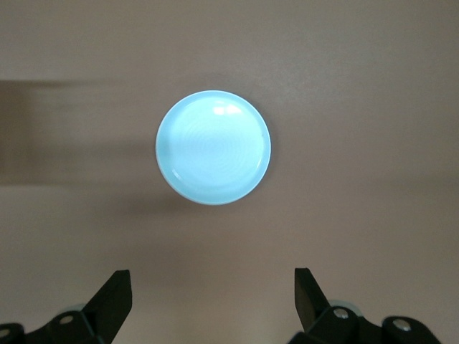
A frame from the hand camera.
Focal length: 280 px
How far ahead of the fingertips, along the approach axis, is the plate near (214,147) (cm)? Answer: approx. 30.3 centimeters
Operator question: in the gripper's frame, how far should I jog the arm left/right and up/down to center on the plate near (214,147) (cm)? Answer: 1.3 centimeters to the left and 6.7 centimeters up
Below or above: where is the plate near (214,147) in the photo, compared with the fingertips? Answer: above
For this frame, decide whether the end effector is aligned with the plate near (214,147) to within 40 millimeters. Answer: no
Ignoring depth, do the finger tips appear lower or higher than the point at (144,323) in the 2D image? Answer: higher
